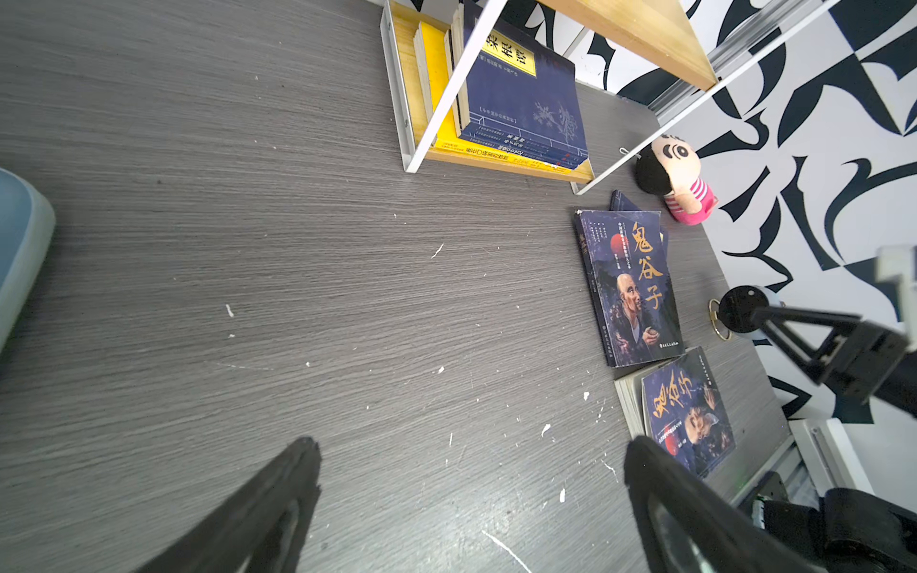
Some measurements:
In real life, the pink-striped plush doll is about 17 cm long.
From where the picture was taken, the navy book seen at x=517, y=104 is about 37 cm away.
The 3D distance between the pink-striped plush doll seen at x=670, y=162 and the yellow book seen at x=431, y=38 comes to 45 cm.
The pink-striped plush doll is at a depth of 57 cm.
